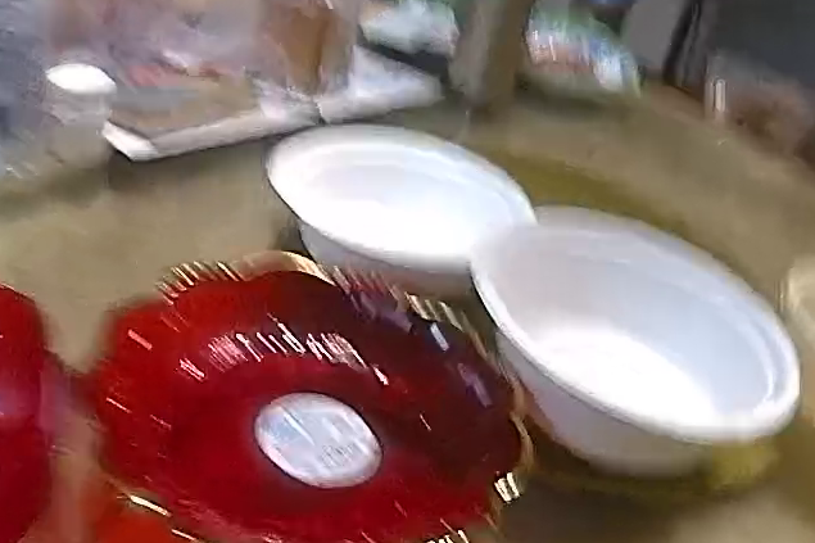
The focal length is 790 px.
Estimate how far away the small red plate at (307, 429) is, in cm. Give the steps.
Actual size: about 15.3 cm
Opposite edges: (101, 356), (519, 486)
Apparent size = sqrt((519 - 101)^2 + (486 - 356)^2) = 438 px
Depth = focal length * actual size / apparent size = 790 * 15.3 / 438 = 27.6 cm
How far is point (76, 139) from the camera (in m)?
0.429
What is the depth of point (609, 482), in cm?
32.4
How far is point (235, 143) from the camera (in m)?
0.543
